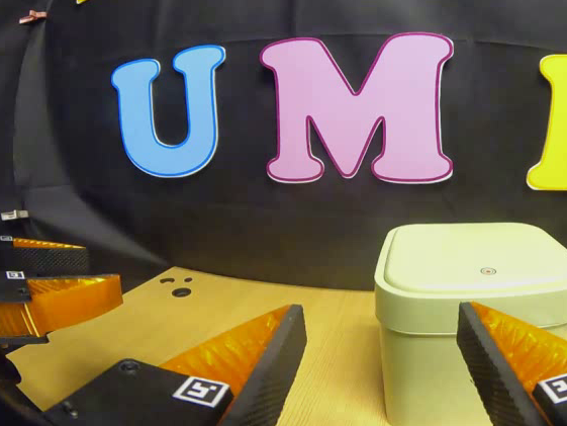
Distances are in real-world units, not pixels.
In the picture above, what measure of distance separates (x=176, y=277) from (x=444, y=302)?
2.638 ft

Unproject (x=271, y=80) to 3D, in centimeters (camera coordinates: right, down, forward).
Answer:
(-3.3, -26.7, 54.7)

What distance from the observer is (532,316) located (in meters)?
0.193

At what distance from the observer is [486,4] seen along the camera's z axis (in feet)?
1.163

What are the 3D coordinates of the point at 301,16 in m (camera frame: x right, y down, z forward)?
(0.008, -0.389, 0.482)

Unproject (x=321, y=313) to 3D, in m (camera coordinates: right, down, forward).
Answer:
(0.070, 0.241, 0.660)

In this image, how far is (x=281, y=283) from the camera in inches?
31.79

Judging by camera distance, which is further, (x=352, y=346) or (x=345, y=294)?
(x=345, y=294)

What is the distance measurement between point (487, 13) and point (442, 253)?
0.461 m

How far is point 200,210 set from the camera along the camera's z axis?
0.747 metres

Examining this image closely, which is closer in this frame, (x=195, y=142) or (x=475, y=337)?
(x=475, y=337)

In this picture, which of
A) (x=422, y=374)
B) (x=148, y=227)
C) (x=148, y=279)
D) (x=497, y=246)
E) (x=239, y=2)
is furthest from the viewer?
(x=148, y=279)

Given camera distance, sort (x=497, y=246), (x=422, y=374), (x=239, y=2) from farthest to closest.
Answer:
1. (x=239, y=2)
2. (x=497, y=246)
3. (x=422, y=374)

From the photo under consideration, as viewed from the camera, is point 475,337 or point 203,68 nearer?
point 475,337

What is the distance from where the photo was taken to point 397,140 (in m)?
0.517

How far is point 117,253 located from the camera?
87.9cm

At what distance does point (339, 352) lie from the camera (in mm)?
521

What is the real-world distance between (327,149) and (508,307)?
43.9 centimetres

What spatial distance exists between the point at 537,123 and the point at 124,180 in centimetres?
92.0

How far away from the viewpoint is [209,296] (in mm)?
772

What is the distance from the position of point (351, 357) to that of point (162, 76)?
0.719 m

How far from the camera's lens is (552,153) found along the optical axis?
420mm

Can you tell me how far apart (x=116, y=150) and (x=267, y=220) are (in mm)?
432
